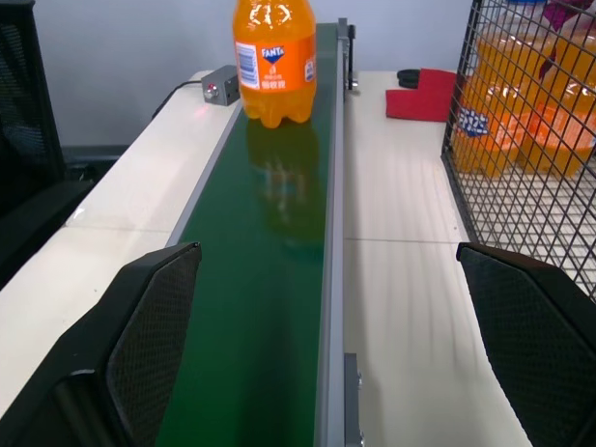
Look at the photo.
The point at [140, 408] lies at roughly 0.063 meters from the camera.
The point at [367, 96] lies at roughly 0.532 meters from the camera.
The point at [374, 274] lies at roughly 0.282 meters from the camera.
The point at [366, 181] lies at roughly 0.376 meters from the camera.
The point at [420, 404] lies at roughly 0.207 meters from the camera.
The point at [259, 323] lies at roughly 0.164 meters from the camera.
